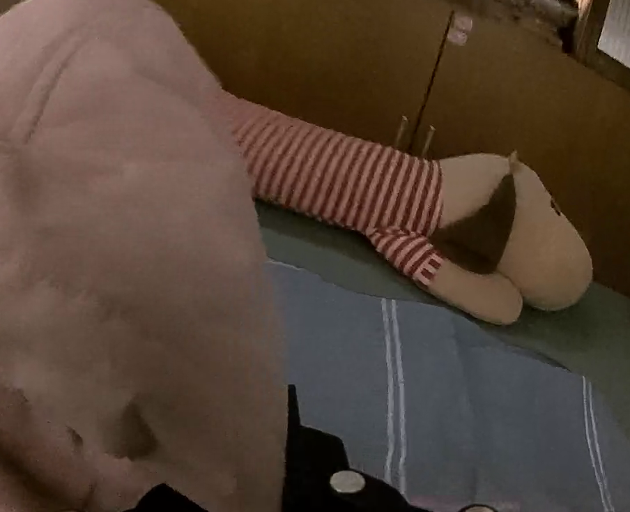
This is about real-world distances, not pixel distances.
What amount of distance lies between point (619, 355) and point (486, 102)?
0.598 metres

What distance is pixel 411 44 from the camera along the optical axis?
0.859m

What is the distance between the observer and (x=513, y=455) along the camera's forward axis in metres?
0.401

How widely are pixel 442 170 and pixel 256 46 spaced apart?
0.523 metres

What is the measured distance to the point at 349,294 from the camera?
0.595 m

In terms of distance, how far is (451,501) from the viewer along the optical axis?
340mm

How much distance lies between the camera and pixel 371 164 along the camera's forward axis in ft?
2.349

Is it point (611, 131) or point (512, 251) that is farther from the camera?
point (611, 131)

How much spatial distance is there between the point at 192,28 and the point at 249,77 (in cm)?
19.4

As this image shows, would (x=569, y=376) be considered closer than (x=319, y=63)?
Yes

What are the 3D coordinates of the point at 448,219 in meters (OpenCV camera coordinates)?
(0.215, -0.061, 0.671)

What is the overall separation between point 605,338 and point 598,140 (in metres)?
0.460

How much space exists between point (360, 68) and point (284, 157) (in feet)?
1.160

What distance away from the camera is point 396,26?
0.847 meters

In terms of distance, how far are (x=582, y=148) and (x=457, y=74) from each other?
13.53 inches

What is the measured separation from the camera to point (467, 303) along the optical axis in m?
0.618

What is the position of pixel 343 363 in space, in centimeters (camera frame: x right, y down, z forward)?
(3.3, 12.0, 47.4)

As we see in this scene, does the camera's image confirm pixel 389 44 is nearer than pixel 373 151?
No

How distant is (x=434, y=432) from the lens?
0.411m

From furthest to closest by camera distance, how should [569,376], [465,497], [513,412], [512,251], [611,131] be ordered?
1. [611,131]
2. [512,251]
3. [569,376]
4. [513,412]
5. [465,497]

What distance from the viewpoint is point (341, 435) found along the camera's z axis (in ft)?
1.268

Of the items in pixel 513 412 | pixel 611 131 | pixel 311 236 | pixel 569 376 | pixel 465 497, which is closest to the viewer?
pixel 465 497

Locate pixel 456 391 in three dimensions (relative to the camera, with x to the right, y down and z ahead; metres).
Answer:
(0.167, 0.154, 0.467)
